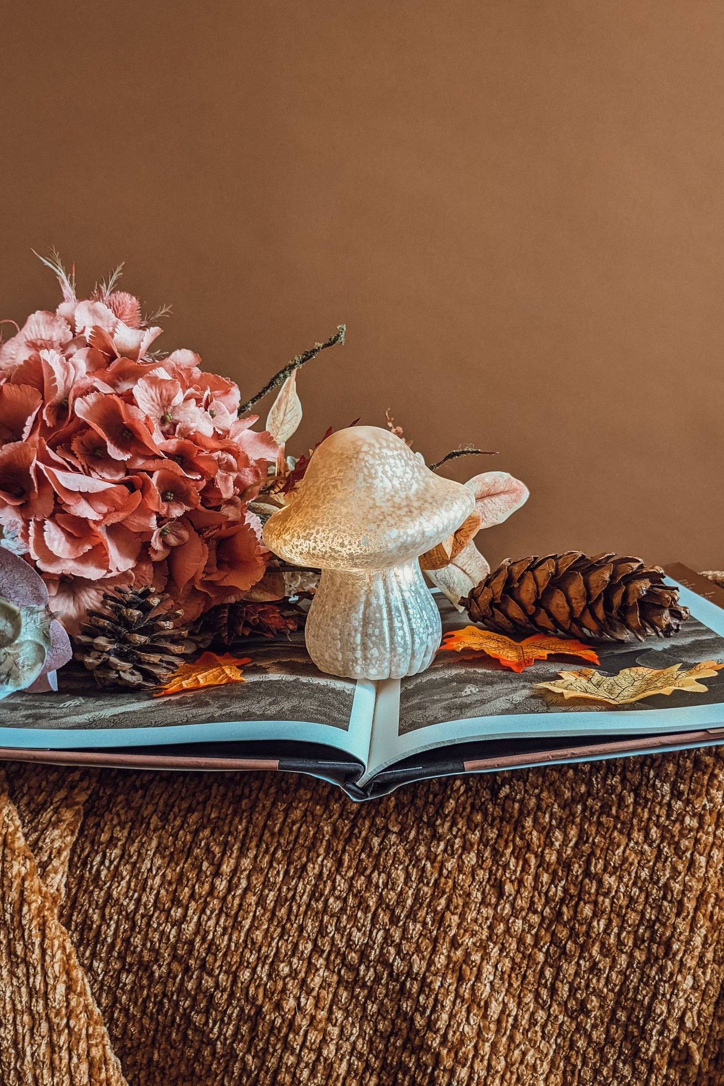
Which one's further back, the mushroom lamp @ x=368, y=552 or the orange maple leaf @ x=514, y=647?
(A) the orange maple leaf
(B) the mushroom lamp
A

Which one's further back, point x=401, y=931 or the small pine cone @ x=577, y=598?
(A) the small pine cone @ x=577, y=598
(B) point x=401, y=931
A

How far is the mushroom stem @ x=374, y=622 from me, looking through this camera?
(A) 379 mm
(B) 211 mm
A

